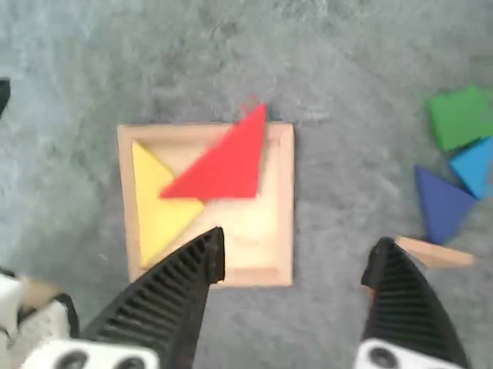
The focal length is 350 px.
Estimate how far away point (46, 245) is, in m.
0.267
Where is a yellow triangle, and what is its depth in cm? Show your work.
Location: (158, 211)
Endpoints: (136, 204), (194, 199)
Size in the image = sqrt((194 - 136)^2 + (204 - 199)^2) = 58 px
True size: about 4.3 cm
Depth = focal length * true size / size in the image = 350 * 4.3 / 58 = 25.9 cm
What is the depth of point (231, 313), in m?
0.272
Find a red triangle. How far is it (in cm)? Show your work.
Location: (224, 164)
Endpoints: (208, 146), (255, 196)
Size in the image = sqrt((255 - 208)^2 + (196 - 146)^2) = 69 px
True size: about 4.8 cm
Depth = focal length * true size / size in the image = 350 * 4.8 / 69 = 24.3 cm
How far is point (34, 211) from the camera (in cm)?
26.2
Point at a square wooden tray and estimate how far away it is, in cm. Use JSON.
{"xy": [281, 200], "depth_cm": 24.6}
